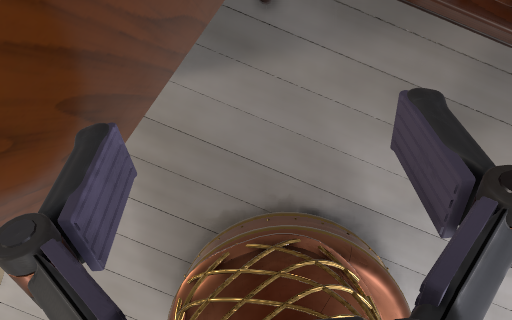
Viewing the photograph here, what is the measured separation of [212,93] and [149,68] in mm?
520

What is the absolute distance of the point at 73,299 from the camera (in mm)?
79

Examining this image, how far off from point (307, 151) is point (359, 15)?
0.337m

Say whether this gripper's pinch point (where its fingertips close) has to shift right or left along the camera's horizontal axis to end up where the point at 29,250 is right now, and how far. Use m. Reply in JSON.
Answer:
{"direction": "left", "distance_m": 0.055}

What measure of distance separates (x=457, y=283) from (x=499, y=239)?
2.1 cm

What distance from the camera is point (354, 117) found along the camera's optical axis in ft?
2.967

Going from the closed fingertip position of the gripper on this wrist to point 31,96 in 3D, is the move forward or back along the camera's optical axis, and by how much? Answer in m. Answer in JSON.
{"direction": "forward", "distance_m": 0.105}

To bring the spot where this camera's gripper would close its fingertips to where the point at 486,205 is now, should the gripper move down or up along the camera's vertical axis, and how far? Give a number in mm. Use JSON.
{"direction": "down", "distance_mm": 20}

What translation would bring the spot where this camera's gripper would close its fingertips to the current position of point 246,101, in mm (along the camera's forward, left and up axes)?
(775, 24, 132)

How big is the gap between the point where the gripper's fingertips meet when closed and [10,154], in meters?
0.218

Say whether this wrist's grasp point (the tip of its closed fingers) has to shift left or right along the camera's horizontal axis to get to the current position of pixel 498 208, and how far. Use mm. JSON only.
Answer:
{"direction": "right", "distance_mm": 56}

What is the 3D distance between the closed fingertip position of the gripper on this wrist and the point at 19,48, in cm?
15.3

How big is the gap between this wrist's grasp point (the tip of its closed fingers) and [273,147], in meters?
0.791

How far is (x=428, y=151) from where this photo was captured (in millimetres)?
108

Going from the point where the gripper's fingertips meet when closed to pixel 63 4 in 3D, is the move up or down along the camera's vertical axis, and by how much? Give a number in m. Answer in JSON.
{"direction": "up", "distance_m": 0.077}

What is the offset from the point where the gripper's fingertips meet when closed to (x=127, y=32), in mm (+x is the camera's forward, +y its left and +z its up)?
(163, 103, 92)

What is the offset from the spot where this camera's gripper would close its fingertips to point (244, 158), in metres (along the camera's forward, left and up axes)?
(0.797, 0.030, -0.006)

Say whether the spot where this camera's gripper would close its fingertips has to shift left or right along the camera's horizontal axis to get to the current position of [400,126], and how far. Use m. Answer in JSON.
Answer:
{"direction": "right", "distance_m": 0.048}

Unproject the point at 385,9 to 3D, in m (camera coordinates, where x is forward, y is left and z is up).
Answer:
(0.863, -0.297, 0.346)

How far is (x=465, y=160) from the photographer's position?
0.099m
